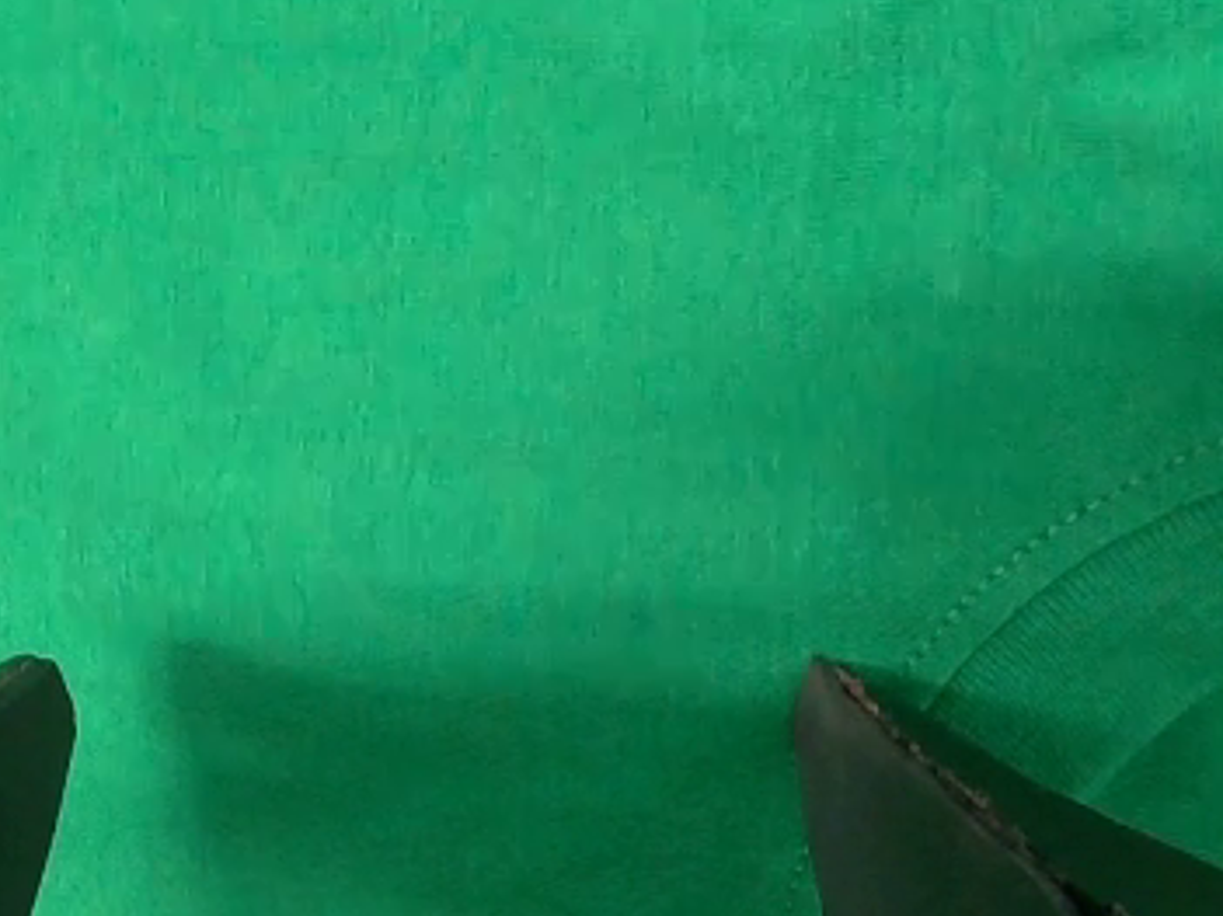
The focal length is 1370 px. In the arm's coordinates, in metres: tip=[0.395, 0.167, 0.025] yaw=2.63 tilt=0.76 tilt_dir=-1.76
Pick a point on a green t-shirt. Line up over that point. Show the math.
Green t-shirt: pixel (430, 231)
Spot straight below the gripper: (449, 683)
Offset right in the image ≈ -0.001 m
Offset up in the image ≈ 0.050 m
Image right, in the arm's axes = (cos(yaw), sin(yaw)) = (cos(2.63), sin(2.63)) = (-0.872, 0.490)
Image up, in the arm's axes = (-sin(yaw), cos(yaw)) = (-0.490, -0.872)
Move = offset right * image right + offset up * image up = -0.001 * (-0.872, 0.490) + 0.050 * (-0.490, -0.872) = (-0.024, -0.044) m
Goal = tip + move = (0.395, 0.167) + (-0.024, -0.044) = (0.371, 0.123) m
Distance to move = sqrt((-0.024)^2 + (-0.044)^2) = 0.050 m
Lined up before moving (within 0.02 m)? 0.050 >= 0.02, so no
